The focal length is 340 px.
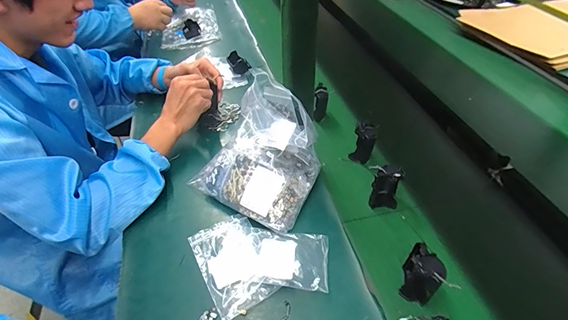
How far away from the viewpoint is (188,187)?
2.025 feet

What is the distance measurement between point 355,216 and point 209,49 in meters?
0.74

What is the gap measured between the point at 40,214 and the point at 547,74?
111.9 centimetres

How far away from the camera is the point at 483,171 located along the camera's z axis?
65.3 centimetres

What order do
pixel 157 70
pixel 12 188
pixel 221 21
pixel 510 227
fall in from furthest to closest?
pixel 221 21
pixel 157 70
pixel 510 227
pixel 12 188

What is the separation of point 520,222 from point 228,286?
19.36 inches

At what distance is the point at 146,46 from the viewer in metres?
1.07

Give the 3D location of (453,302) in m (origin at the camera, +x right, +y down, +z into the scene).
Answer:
(0.212, 0.179, 0.451)

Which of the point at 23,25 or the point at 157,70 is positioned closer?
the point at 23,25

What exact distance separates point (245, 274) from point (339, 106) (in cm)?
40.7

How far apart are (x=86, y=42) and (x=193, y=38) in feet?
0.99

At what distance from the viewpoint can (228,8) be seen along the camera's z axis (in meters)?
1.22

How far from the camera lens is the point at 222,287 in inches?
18.80

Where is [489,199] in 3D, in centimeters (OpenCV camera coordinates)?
(35.5, 6.9, 62.2)

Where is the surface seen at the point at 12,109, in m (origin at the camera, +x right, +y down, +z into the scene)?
(-0.417, -0.077, 0.503)

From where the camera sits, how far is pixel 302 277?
471 mm

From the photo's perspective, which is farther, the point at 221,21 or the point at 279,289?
the point at 221,21

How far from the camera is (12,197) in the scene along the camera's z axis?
46.5 cm

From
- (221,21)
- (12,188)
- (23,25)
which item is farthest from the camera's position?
(221,21)

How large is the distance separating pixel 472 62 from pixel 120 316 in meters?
1.04

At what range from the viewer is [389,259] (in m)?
0.52

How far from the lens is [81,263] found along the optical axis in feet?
2.36

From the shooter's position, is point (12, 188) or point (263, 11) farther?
point (263, 11)
